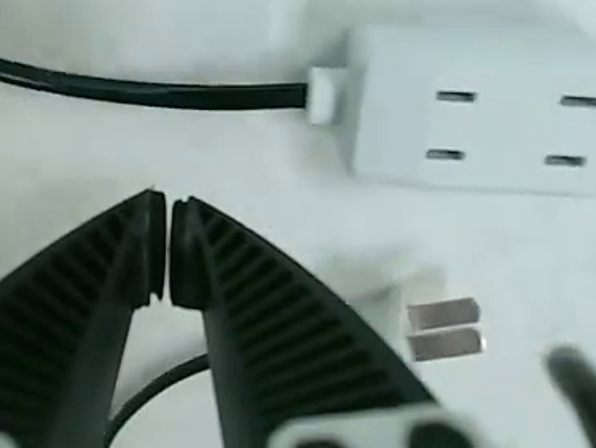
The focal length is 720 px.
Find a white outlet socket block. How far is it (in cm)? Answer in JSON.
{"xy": [474, 106], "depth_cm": 14.9}
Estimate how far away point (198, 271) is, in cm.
12.0
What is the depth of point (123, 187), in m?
0.175
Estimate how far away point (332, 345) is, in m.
0.098
